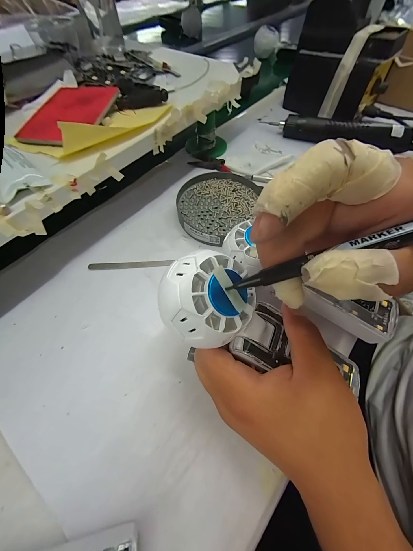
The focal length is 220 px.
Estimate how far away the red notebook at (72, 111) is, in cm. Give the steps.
Edge pixels: (21, 142), (112, 87)
True size ≈ 11.2 cm
Size in the image = √((112 − 21)² + (142 − 87)²) = 106 px
Depth = focal length × true size / size in the image = 220 × 11.2 / 106 = 23.2 cm
